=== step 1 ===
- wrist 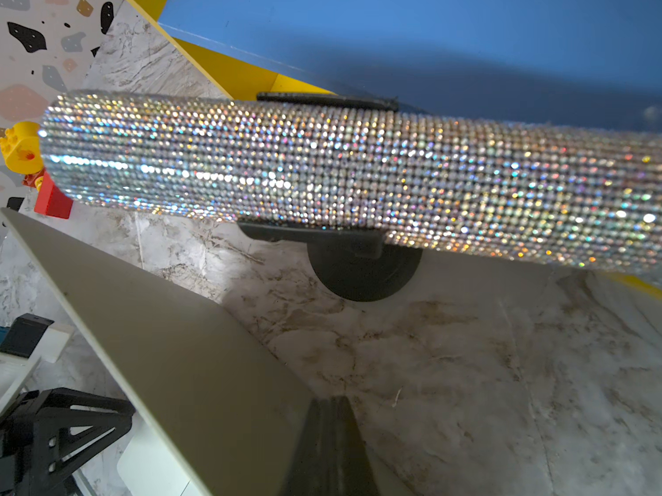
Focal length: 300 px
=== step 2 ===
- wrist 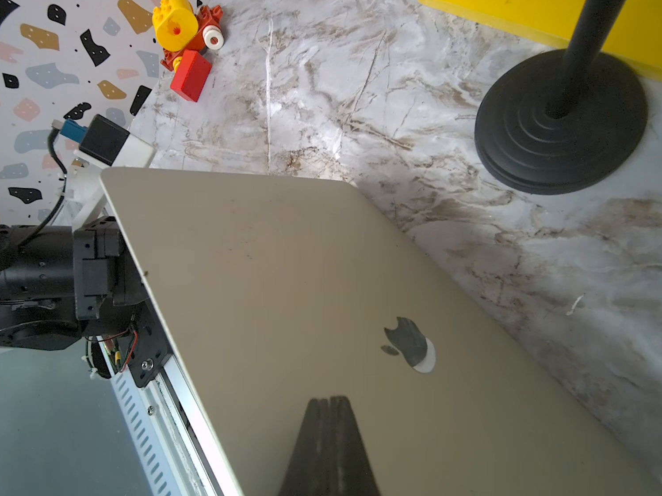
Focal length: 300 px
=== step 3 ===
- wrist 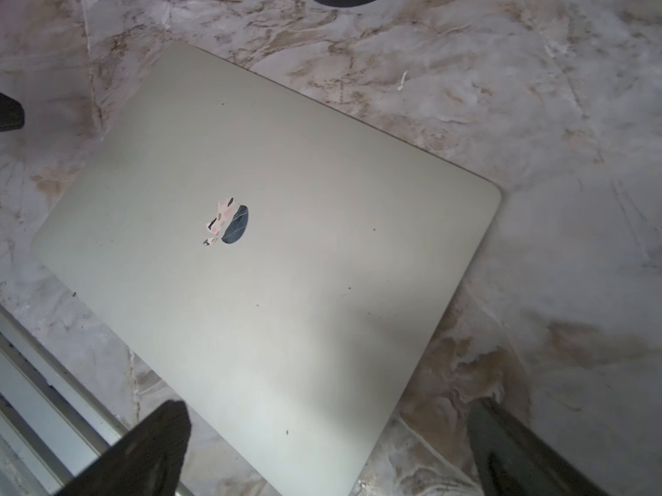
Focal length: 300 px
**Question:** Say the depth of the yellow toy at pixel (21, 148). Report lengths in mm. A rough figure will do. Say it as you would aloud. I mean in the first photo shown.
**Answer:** three hundred ninety-five millimetres

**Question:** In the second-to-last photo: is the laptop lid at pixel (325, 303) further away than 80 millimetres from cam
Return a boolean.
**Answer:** true

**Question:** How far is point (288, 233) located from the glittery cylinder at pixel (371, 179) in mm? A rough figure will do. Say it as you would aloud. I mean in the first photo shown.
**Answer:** thirty millimetres

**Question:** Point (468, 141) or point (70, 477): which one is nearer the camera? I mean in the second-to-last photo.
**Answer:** point (468, 141)

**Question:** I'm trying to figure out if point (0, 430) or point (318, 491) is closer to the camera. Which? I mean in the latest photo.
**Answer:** point (318, 491)

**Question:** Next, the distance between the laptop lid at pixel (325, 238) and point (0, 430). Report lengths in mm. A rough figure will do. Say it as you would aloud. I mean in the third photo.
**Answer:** two hundred eighty-five millimetres

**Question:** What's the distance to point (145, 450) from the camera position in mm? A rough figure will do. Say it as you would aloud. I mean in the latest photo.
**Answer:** seventy-seven millimetres

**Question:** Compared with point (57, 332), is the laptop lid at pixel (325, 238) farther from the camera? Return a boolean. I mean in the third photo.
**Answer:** false

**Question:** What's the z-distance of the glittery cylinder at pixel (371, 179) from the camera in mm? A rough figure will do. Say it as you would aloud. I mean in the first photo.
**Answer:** eighty-one millimetres

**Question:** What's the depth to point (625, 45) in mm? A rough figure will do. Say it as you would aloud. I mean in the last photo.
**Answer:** two hundred two millimetres

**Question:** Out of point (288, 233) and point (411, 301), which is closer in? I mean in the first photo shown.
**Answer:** point (288, 233)

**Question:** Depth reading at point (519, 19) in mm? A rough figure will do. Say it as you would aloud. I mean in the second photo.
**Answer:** two hundred sixty-two millimetres

